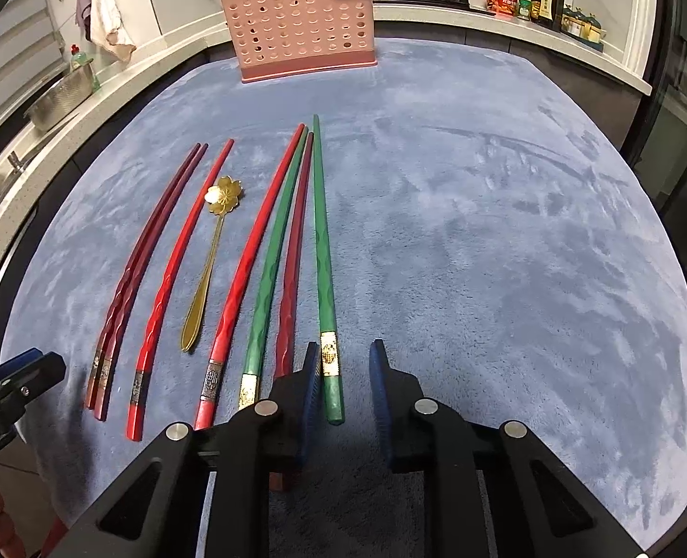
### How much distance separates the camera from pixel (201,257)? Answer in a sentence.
The estimated depth of pixel (201,257) from the camera is 16.6 cm.

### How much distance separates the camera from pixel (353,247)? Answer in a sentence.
The estimated depth of pixel (353,247) from the camera is 15.7 cm.

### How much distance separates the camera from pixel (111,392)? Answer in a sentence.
The estimated depth of pixel (111,392) from the camera is 12.5 cm.

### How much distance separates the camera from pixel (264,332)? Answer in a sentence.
The estimated depth of pixel (264,332) from the camera is 13.6 cm.

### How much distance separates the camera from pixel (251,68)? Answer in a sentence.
The estimated depth of pixel (251,68) from the camera is 30.7 cm.

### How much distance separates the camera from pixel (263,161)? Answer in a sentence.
The estimated depth of pixel (263,161) from the camera is 20.9 cm.

